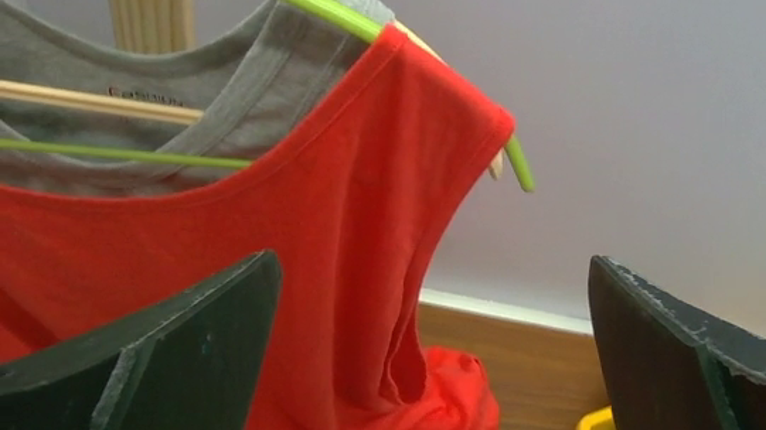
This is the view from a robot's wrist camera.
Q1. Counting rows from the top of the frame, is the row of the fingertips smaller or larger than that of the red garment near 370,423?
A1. smaller

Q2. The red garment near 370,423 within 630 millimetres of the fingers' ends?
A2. yes

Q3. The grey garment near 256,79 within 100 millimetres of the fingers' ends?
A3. no

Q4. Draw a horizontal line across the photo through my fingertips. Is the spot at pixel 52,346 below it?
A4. yes

